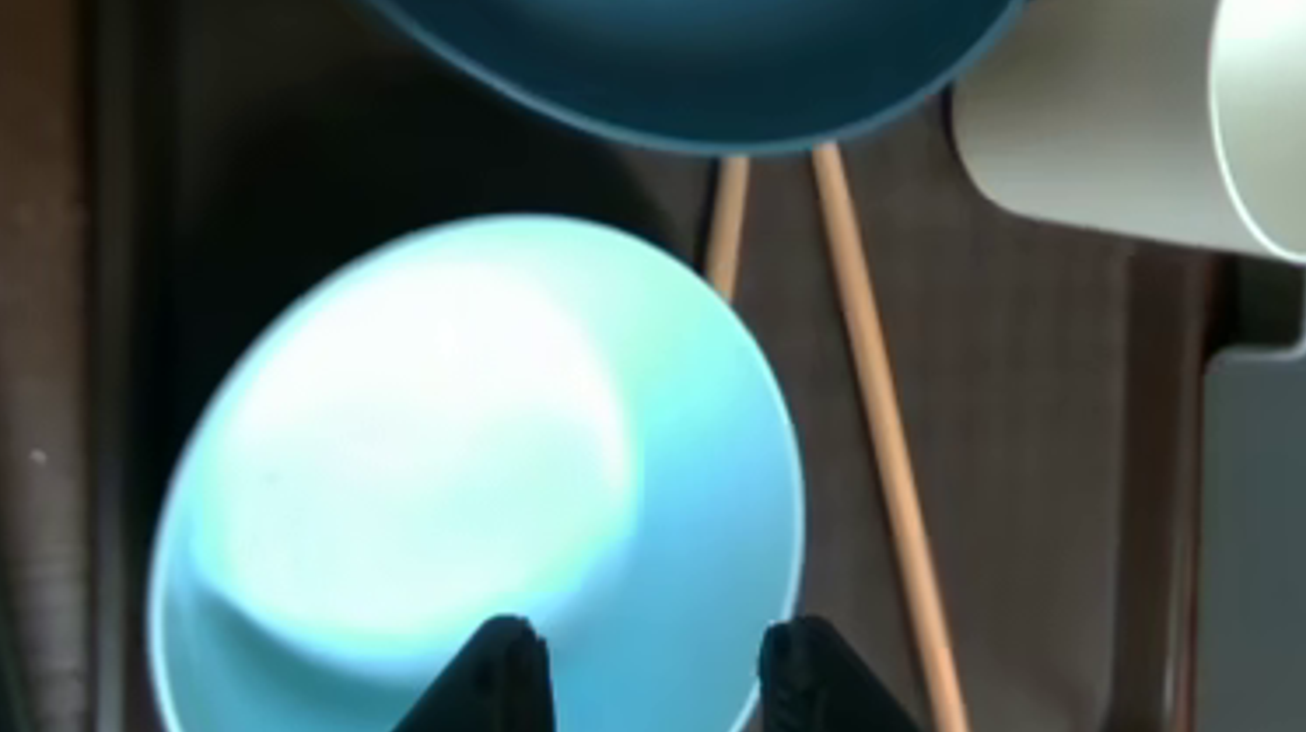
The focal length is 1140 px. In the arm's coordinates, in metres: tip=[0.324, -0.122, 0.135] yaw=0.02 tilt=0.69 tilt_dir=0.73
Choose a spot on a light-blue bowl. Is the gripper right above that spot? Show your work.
Light-blue bowl: pixel (491, 443)
Spot straight below the gripper: (255, 436)
Offset right in the image ~ 0.048 m
Offset up in the image ~ -0.006 m
Image right, in the arm's axes = (cos(yaw), sin(yaw)) = (cos(0.02), sin(0.02)) = (1.000, 0.020)
Image up, in the arm's axes = (-sin(yaw), cos(yaw)) = (-0.020, 1.000)
Move = offset right * image right + offset up * image up = 0.048 * (1.000, 0.020) + (-0.006) * (-0.020, 1.000) = (0.048, -0.005) m
New position = tip + move = (0.324, -0.122) + (0.048, -0.005) = (0.372, -0.127) m
Distance to move = sqrt(0.048**2 + (-0.005)**2) = 0.048 m
Lined up (within 0.02 m)? 0.048 >= 0.02, so no
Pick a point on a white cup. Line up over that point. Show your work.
White cup: pixel (1178, 106)
Spot straight below the gripper: (255, 436)
Offset right in the image ~ 0.165 m
Offset up in the image ~ 0.065 m
Image right, in the arm's axes = (cos(yaw), sin(yaw)) = (cos(0.02), sin(0.02)) = (1.000, 0.020)
Image up, in the arm's axes = (-sin(yaw), cos(yaw)) = (-0.020, 1.000)
Move = offset right * image right + offset up * image up = 0.165 * (1.000, 0.020) + 0.065 * (-0.020, 1.000) = (0.164, 0.068) m
New position = tip + move = (0.324, -0.122) + (0.164, 0.068) = (0.488, -0.054) m
Distance to move = sqrt(0.164**2 + 0.068**2) = 0.178 m
Lined up to begin with (within 0.02 m)? 0.178 >= 0.02, so no
